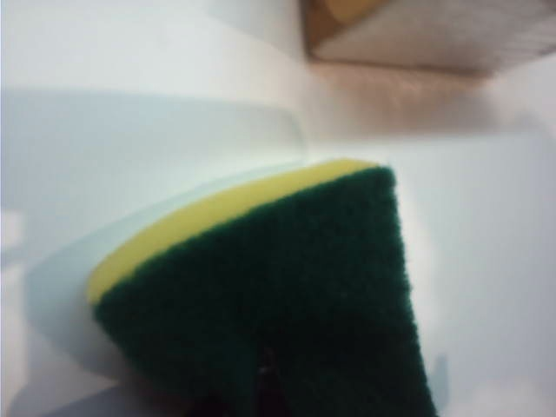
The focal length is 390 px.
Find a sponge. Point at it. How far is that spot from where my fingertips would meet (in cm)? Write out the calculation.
Where the fingertips would meet: at (246, 367), depth ≈ 9.5 cm
Sponge: at (282, 265), depth ≈ 7.2 cm
Ahead = object depth − fingertip depth = 7.2 − 9.5 = -2.3 cm
Right of the fingertips ≈ 0.9 cm
Down from the fingertips ≈ -2.8 cm
Straight-line distance = √(ahead² + right² + down²) = √((-2.3)² + 0.9² + (-2.8)²) = 3.7 cm
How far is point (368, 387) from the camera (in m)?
0.083
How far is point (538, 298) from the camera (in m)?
0.177
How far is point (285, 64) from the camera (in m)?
0.114
